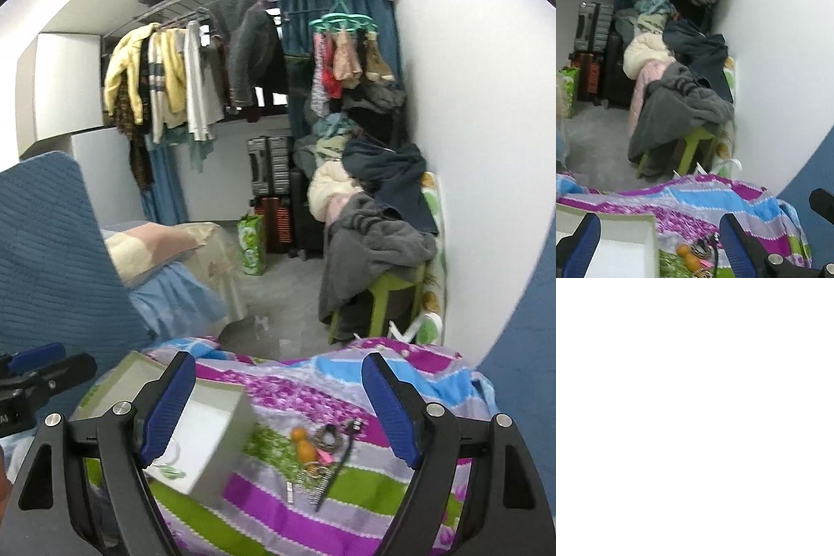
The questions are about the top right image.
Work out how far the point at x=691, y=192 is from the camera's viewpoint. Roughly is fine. Looks like 0.56 m.
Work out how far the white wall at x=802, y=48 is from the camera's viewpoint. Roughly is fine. Looks like 0.67 m.
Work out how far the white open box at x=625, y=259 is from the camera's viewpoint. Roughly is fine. Looks like 0.34 m.
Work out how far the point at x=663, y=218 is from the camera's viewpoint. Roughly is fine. Looks like 0.44 m.
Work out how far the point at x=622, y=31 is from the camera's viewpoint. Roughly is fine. Looks like 1.36 m.
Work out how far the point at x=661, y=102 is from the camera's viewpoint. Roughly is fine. Looks like 0.90 m.
